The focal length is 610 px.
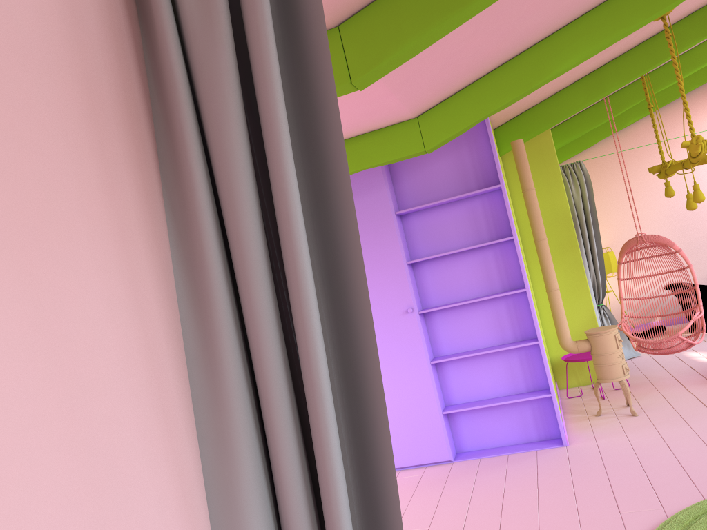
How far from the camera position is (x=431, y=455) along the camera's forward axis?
560cm

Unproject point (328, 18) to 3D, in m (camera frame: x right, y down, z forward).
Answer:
(-0.11, -1.12, 2.72)

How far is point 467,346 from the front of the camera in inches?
226

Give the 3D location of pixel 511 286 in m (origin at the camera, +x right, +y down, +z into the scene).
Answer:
(1.44, 0.13, 5.60)

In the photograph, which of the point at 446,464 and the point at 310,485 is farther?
the point at 446,464

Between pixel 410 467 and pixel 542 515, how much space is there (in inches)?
70.9

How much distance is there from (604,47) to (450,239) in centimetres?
207

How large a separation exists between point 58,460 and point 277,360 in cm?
37

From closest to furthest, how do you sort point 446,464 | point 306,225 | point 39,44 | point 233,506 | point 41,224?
point 41,224 → point 39,44 → point 233,506 → point 306,225 → point 446,464

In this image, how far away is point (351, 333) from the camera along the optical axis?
1105 mm

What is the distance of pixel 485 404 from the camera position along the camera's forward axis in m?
5.50

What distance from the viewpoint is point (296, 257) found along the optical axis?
39.7 inches

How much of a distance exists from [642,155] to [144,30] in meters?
10.3

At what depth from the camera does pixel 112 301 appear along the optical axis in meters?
0.94

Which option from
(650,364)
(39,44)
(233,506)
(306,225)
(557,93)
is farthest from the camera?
(650,364)

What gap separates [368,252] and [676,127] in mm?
6893

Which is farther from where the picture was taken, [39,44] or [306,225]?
[306,225]

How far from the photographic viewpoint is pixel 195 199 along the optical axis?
108 centimetres

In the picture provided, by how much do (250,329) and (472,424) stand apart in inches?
199

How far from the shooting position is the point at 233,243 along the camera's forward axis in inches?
41.8

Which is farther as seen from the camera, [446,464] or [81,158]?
[446,464]

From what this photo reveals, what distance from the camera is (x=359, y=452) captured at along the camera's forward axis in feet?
3.73

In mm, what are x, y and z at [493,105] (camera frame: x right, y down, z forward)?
(1047, -1250, 4586)
